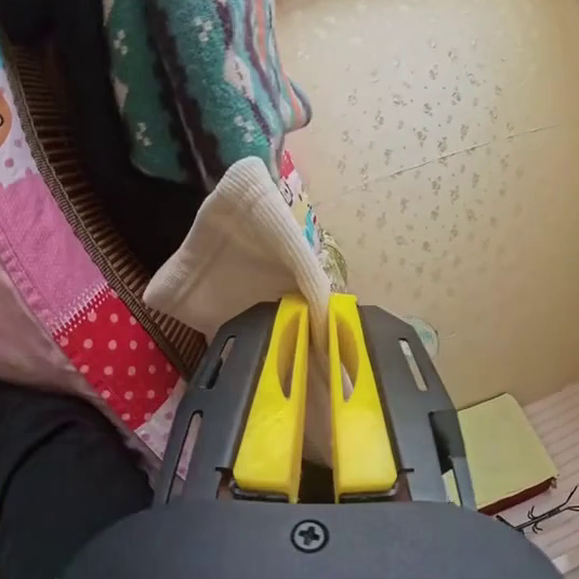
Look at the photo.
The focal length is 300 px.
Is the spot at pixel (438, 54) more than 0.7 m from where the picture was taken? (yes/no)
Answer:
Yes.
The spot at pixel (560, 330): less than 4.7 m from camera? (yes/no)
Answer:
Yes.
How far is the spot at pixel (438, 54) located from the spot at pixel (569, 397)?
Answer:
My estimate is 3.48 m.
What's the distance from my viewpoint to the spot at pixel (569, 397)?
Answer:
It's roughly 2.23 m from the lens.
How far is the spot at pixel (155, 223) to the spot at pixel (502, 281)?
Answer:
They're about 2.43 m apart.
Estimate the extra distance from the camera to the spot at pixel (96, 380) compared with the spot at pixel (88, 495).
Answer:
Looks like 0.05 m.
